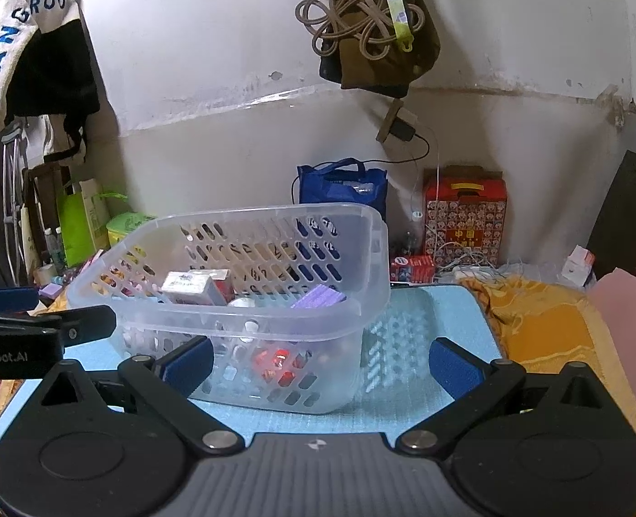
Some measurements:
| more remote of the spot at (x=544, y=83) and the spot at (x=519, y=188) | the spot at (x=519, y=188) |
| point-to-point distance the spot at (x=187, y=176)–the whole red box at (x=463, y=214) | 89.7 cm |
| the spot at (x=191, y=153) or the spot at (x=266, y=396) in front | the spot at (x=266, y=396) |
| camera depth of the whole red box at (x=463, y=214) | 94.8 cm |
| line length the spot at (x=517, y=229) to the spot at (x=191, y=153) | 111.0 cm |
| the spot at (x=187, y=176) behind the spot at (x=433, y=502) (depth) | 102.9 cm |
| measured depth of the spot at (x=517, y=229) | 98.9 cm |
